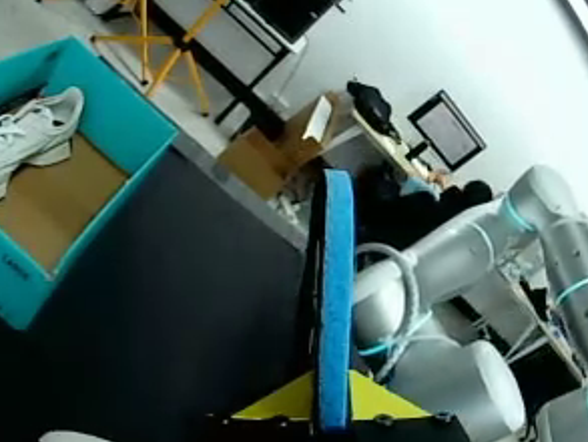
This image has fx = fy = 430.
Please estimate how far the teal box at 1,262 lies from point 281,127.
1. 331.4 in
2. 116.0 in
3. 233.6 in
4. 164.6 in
2
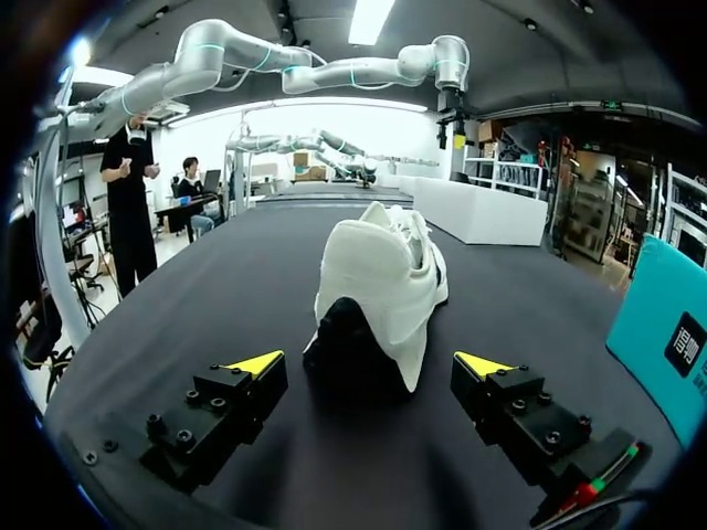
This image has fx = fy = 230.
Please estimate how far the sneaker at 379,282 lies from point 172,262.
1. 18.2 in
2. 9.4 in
1
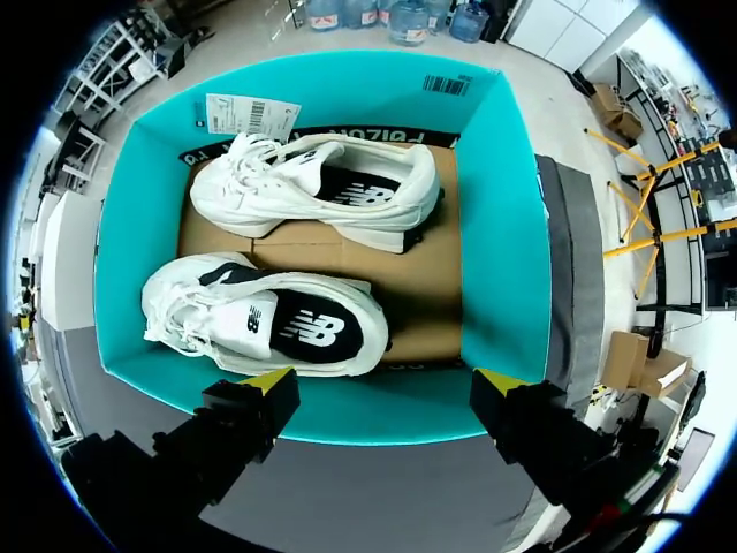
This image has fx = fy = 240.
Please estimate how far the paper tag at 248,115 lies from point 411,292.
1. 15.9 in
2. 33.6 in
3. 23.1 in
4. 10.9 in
4
